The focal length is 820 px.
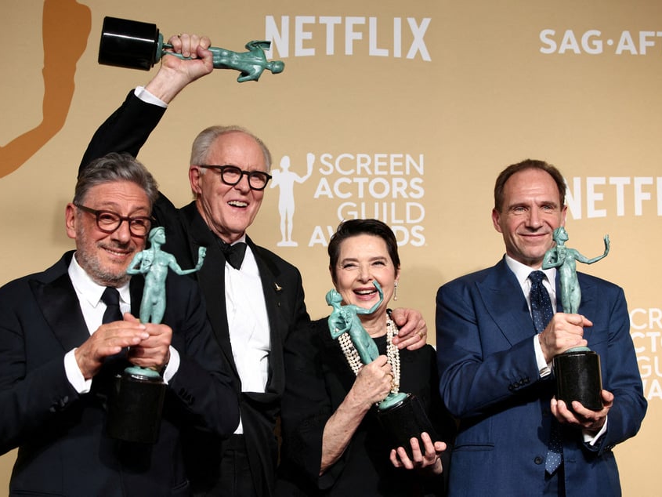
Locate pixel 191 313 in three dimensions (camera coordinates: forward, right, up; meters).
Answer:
(2.33, -0.40, -0.18)

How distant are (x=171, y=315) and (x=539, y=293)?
110cm

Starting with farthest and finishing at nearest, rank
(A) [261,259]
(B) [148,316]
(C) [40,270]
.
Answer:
1. (C) [40,270]
2. (A) [261,259]
3. (B) [148,316]

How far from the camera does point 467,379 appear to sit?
237 centimetres

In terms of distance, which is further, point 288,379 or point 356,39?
point 356,39

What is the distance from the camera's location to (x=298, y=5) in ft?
12.5

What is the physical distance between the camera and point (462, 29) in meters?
3.84

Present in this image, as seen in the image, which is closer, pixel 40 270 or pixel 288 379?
pixel 288 379

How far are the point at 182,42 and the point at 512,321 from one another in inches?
51.5

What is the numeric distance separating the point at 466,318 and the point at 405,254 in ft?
4.03

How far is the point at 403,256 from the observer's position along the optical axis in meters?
3.76

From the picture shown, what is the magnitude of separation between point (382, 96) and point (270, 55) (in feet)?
1.82

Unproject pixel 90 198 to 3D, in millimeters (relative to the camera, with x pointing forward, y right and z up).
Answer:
(2205, -653, 135)

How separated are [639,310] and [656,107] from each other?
97cm

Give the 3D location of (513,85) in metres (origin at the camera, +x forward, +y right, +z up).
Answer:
(3.84, 0.85, 0.76)

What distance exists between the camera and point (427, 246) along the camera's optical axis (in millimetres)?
3757

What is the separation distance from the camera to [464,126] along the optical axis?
150 inches

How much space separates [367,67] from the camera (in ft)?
12.5

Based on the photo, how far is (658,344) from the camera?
3734mm

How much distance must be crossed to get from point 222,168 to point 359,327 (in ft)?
2.70

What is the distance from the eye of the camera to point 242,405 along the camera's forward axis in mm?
2575

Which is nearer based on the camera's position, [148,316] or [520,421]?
[148,316]

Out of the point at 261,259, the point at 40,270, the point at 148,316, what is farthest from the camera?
the point at 40,270
